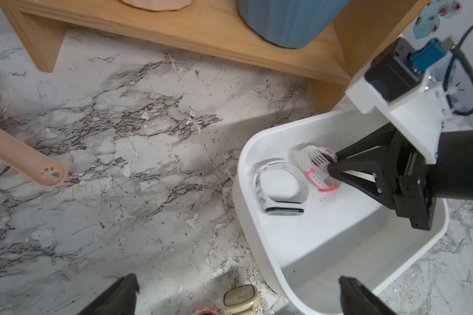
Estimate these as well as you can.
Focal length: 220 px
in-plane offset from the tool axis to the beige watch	Right by 0 inches / down by 3 inches.
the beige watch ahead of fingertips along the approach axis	2 inches.
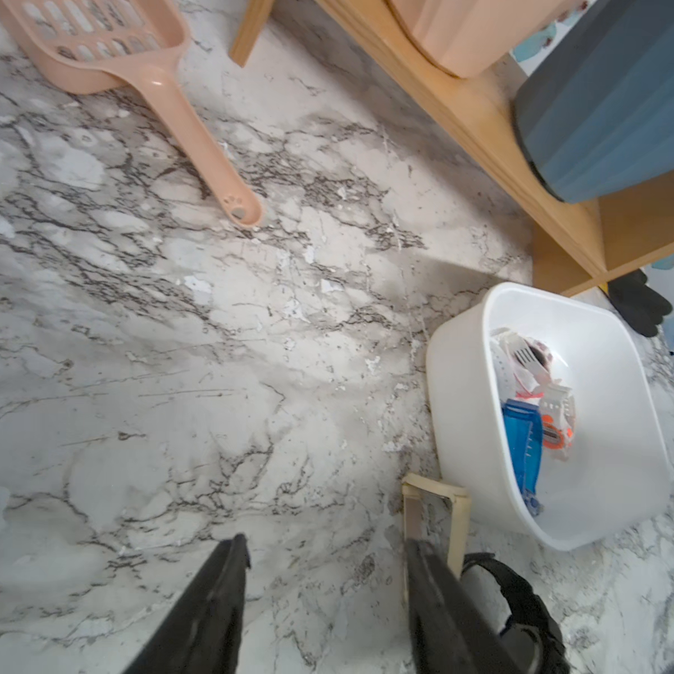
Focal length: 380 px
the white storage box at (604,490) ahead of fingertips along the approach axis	7 inches.
